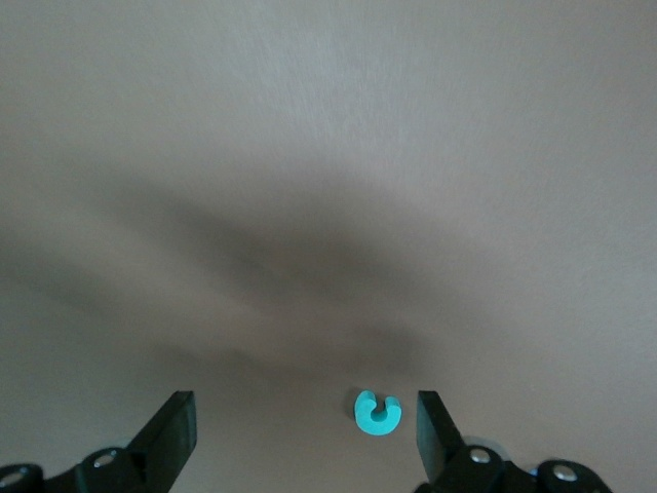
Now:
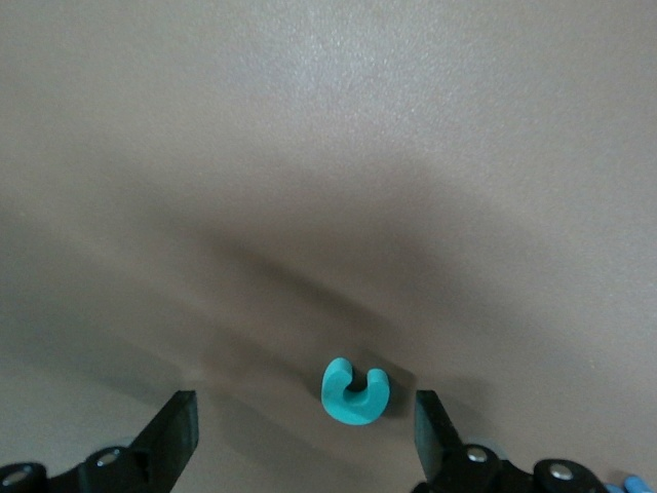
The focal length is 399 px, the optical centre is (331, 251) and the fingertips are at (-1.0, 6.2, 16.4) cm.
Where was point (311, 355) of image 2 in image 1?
[341, 378]
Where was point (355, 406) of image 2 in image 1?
[381, 423]
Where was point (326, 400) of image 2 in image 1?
[359, 419]
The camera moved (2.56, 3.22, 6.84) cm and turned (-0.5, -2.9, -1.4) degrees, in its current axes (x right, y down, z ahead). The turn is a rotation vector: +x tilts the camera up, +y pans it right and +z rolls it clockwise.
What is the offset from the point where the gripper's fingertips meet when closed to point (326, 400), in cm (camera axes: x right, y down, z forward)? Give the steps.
Same point in image 1: (359, 419)
Lens distortion: small
Without the rotation = (359, 419) rotated by (0.5, 2.9, 1.4) degrees = (375, 417)
Shift in x = 375 - 326 = 49 px
Pixels from centre = 375 - 331 = 44 px
Depth = (focal length * move right - pixels from centre * move ahead) / shift = (399 * 2.56 - 44 * 6.84) / 49 = (1021.44 - 300.96) / 49 = 720.48 / 49 = 14.7 cm
Right of the camera = (x - centre x) * depth / focal length = (326 - 331) * 14.7 / 399 = -0.2 cm
Down from the camera = (y - centre y) * depth / focal length = (400 - 251) * 14.7 / 399 = 5.5 cm
From the fingertips = (right, down, depth) - fingertips = (-0.2, 5.5, 14.7) - (-1.0, 6.2, 16.4) = (0.8, -0.7, -1.7) cm
Is that point where the fingertips would close? yes
